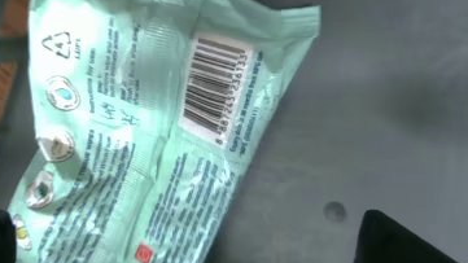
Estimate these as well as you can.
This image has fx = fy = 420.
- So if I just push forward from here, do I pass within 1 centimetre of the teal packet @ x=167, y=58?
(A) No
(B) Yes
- A
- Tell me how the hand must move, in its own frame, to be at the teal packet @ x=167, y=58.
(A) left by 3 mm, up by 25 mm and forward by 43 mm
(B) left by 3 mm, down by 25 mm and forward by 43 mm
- A
